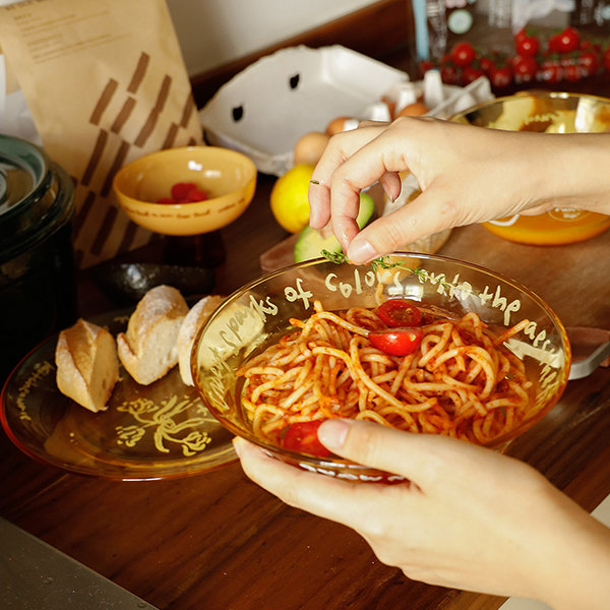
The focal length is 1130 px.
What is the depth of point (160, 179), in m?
0.890
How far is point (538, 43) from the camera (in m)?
1.148
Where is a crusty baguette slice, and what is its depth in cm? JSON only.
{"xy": [153, 334], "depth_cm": 74.0}
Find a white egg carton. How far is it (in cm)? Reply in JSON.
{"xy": [315, 100], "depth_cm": 108.7}
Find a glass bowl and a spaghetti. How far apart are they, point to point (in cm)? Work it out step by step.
Glass bowl: at (371, 290), depth ≈ 71.1 cm
Spaghetti: at (384, 381), depth ≈ 64.2 cm
Difference across the image ≈ 5.3 cm
Depth difference = 71.1 − 64.2 = 6.9 cm
Total distance = √(difference across the image² + depth difference²) = √(5.3² + 6.9²) = 8.7 cm
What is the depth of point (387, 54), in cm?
125.6
